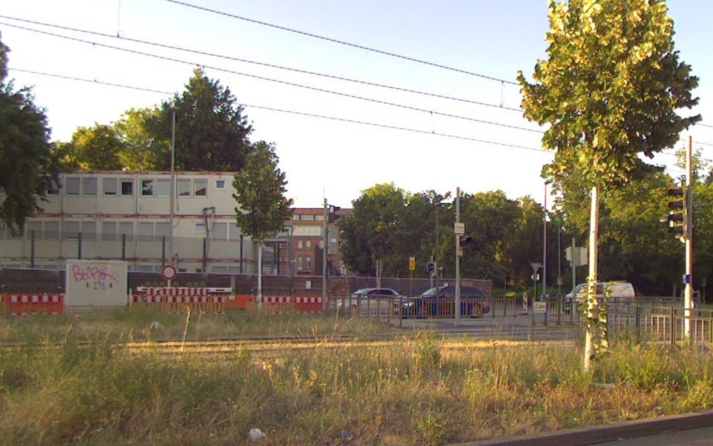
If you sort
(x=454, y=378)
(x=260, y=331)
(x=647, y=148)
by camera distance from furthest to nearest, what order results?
(x=260, y=331) → (x=647, y=148) → (x=454, y=378)

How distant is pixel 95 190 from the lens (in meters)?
43.4

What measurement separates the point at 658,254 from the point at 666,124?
191ft

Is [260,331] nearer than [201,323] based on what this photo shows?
Yes

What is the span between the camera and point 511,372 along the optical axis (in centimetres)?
784

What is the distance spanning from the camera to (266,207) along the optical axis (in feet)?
68.2

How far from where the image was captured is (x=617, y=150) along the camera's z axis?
28.5ft

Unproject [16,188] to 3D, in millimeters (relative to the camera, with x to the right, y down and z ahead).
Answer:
(-19153, -1799, 36946)

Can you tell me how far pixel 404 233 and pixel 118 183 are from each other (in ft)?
108

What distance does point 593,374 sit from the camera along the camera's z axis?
8.42 metres

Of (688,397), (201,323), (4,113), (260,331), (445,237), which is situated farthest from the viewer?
(445,237)

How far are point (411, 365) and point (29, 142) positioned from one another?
3236cm

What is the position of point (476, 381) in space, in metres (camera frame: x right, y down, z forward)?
(1.41, 1.78, 7.38)

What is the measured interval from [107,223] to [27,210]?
654 cm

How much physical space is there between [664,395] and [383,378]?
10.7 feet

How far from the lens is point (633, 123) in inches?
367

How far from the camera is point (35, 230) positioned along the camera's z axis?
43257mm

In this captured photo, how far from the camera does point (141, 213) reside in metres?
43.3

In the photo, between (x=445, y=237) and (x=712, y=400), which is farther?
(x=445, y=237)

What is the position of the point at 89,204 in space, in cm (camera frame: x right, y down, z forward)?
(-1769, -116, 4329)

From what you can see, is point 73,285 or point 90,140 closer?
point 73,285

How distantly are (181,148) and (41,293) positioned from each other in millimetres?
25119

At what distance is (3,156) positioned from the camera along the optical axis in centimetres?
3364
